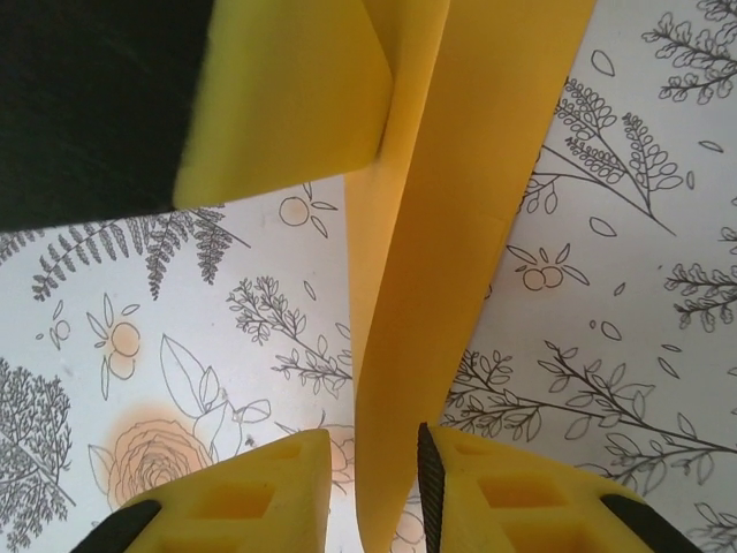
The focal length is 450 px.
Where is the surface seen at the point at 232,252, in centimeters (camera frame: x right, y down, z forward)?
(-3.9, -0.6, 12.6)

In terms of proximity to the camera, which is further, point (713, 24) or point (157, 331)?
point (157, 331)

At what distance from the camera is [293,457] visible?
0.077 m

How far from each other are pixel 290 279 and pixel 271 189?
7.0 cm

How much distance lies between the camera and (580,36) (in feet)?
0.333

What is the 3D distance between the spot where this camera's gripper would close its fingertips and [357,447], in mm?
25

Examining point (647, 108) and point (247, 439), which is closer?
point (647, 108)

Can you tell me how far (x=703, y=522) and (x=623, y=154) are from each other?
83 millimetres

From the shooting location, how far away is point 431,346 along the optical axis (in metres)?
0.109

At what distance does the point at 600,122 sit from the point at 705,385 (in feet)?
0.205

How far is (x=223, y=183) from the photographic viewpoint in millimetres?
46

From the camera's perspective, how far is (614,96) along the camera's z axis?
10.0 cm

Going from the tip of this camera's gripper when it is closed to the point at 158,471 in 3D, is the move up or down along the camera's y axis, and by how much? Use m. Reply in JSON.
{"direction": "down", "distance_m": 0.023}

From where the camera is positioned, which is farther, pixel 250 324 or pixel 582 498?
pixel 250 324

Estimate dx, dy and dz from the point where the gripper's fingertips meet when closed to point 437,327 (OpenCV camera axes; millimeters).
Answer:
(14, -23, 15)

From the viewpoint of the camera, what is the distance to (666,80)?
9.8 cm

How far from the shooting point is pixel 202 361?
0.423ft

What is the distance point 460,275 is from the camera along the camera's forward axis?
10.6 cm

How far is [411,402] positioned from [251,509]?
1.96 inches

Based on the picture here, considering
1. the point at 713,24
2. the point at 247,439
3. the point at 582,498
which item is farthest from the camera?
the point at 247,439

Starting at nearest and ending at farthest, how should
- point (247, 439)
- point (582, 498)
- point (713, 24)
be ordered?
point (582, 498)
point (713, 24)
point (247, 439)

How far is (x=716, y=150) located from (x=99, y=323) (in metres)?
0.169

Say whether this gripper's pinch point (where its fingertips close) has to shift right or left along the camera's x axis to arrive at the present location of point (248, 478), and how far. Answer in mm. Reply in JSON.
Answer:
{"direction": "left", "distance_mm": 20}

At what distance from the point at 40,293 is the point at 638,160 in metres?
0.175

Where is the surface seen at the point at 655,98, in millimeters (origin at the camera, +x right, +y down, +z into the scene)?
(63, -39, 98)

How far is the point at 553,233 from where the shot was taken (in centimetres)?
10.4

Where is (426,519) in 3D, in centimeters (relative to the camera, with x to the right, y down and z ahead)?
(1.1, 4.7, 8.6)
